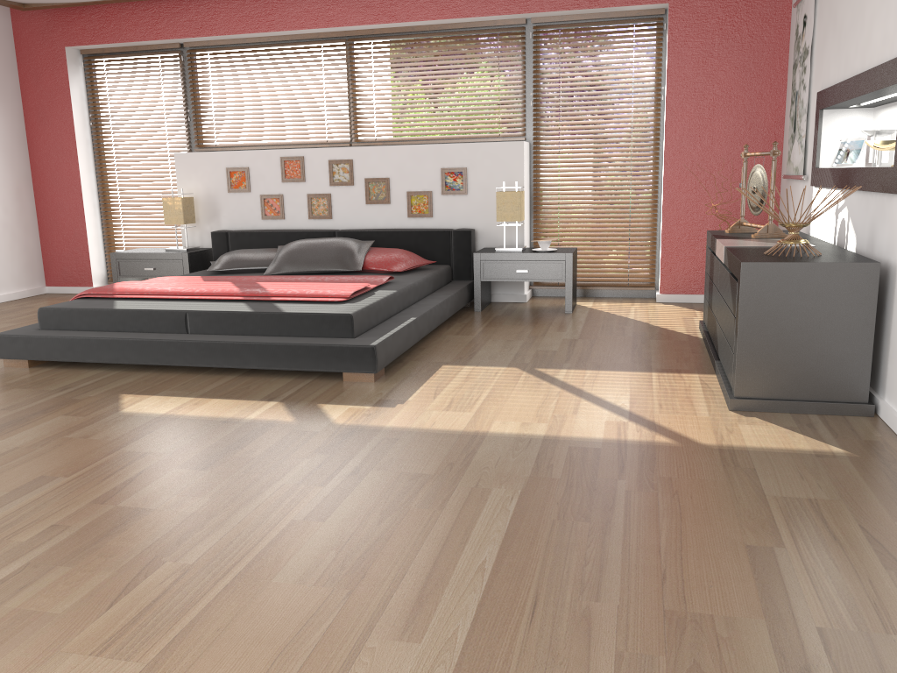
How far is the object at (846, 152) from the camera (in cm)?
410.4
